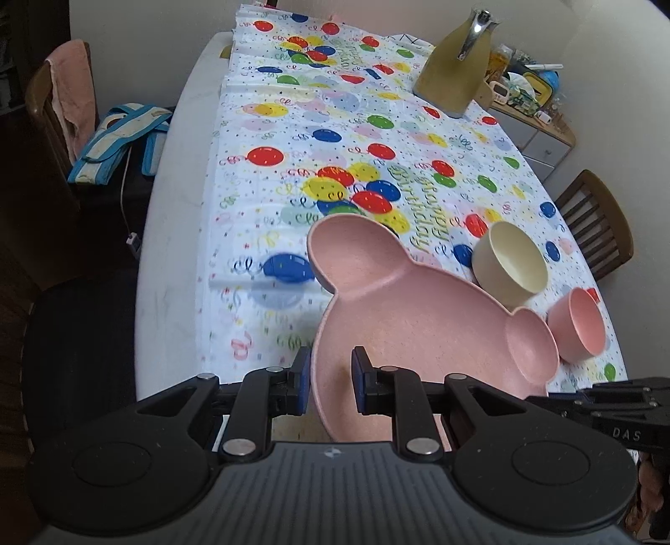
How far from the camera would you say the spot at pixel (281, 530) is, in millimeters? 38 mm.
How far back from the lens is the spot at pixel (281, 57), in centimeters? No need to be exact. 56 cm.
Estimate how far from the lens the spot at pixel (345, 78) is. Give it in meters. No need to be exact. 0.57 m.
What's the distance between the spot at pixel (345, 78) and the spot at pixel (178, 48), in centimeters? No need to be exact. 58 cm.
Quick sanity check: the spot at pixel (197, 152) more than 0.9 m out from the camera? No.
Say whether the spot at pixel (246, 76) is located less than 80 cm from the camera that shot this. Yes.
